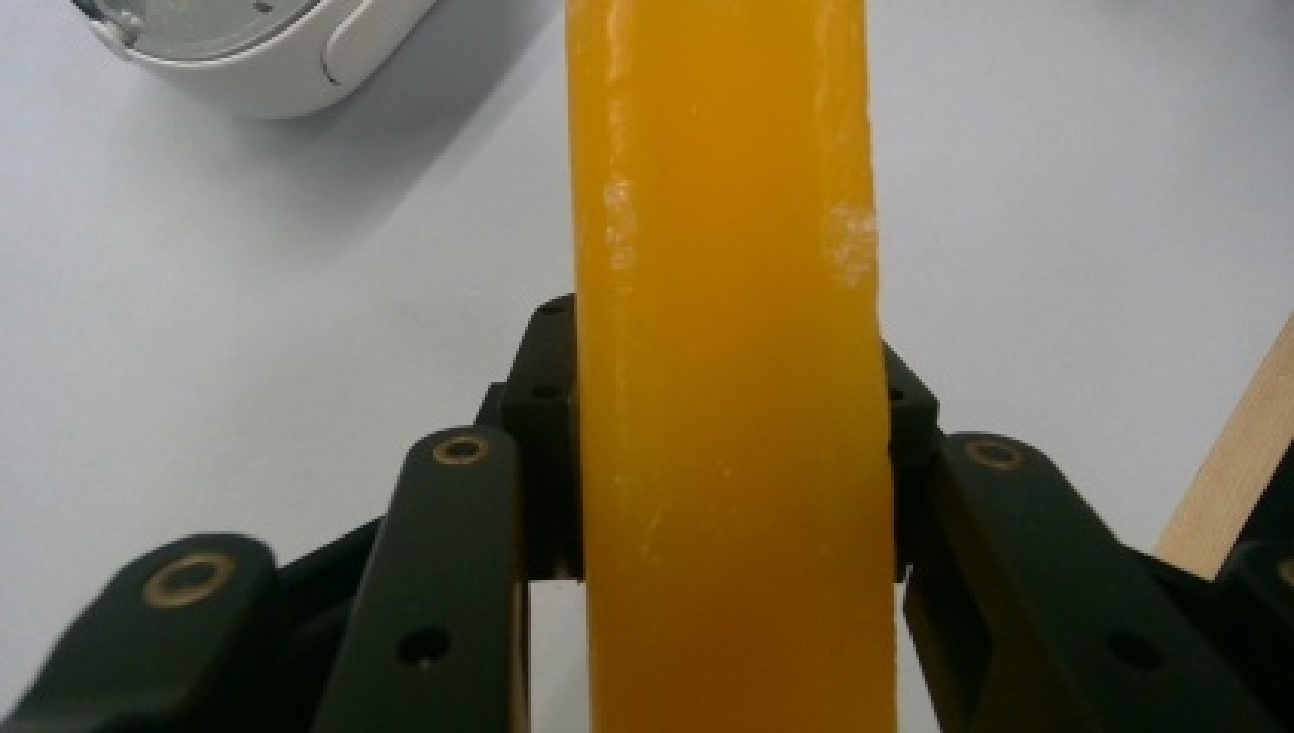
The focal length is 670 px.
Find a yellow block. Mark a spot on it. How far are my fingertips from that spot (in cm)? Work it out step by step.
Where the fingertips would meet: at (706, 378), depth ≈ 11.2 cm
Yellow block: at (733, 429), depth ≈ 7.3 cm
Ahead = object depth - fingertip depth = 7.3 - 11.2 = -3.9 cm
Right of the fingertips ≈ 0.0 cm
Down from the fingertips ≈ 0.5 cm
Distance = sqrt(ahead^2 + right^2 + down^2) = sqrt((-3.9)^2 + 0.0^2 + 0.5^2) = 3.9 cm
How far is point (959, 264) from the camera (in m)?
0.208
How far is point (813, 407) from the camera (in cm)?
7.4
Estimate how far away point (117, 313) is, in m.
0.194
